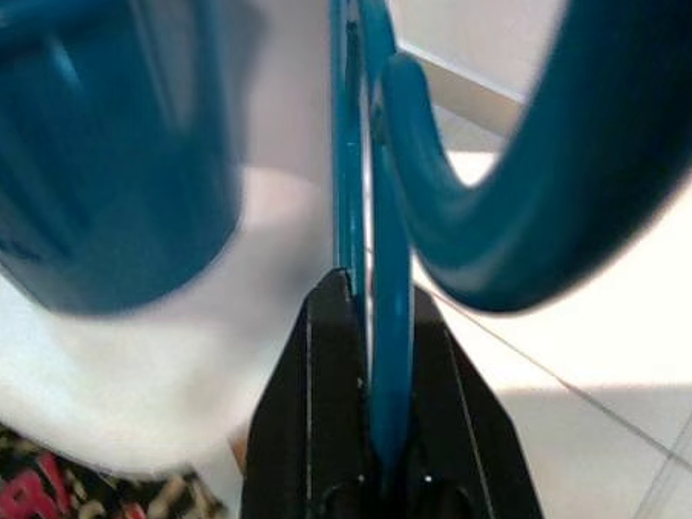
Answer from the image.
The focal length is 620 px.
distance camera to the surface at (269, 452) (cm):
6.7
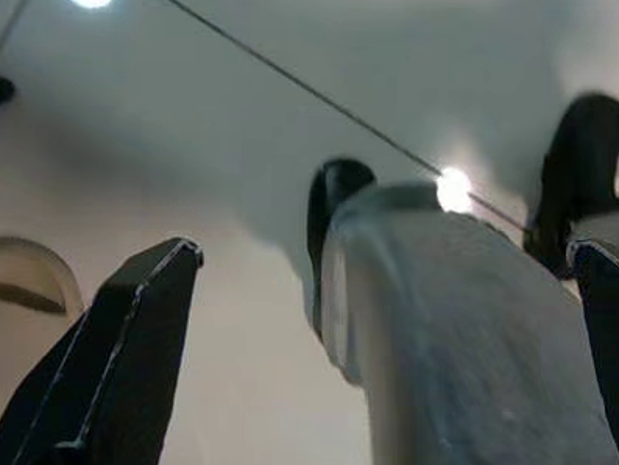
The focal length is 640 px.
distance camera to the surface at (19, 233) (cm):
58.3
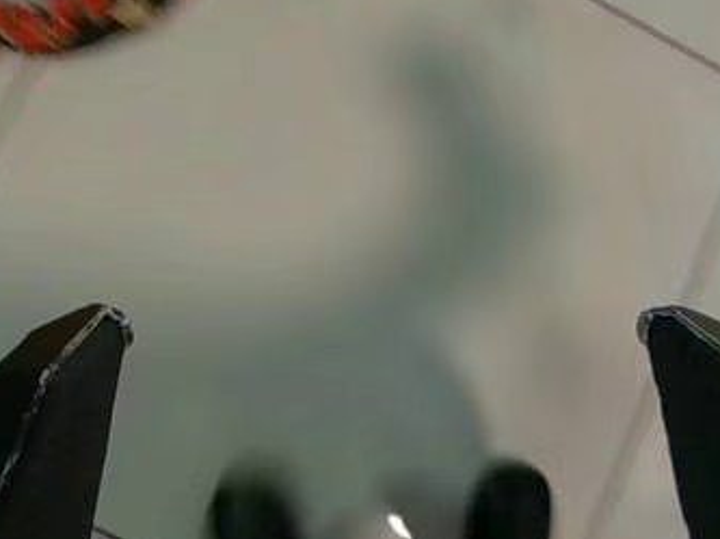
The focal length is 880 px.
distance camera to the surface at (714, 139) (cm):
77.3
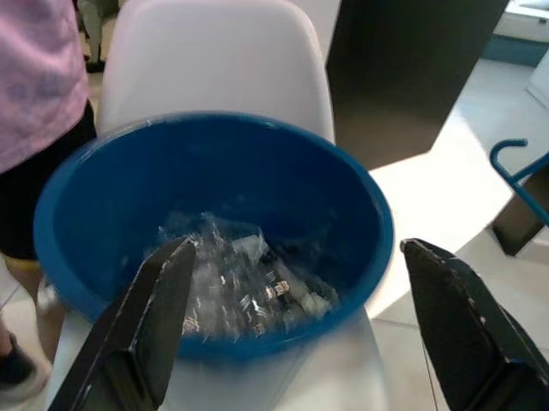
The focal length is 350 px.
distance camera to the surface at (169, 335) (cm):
8.5
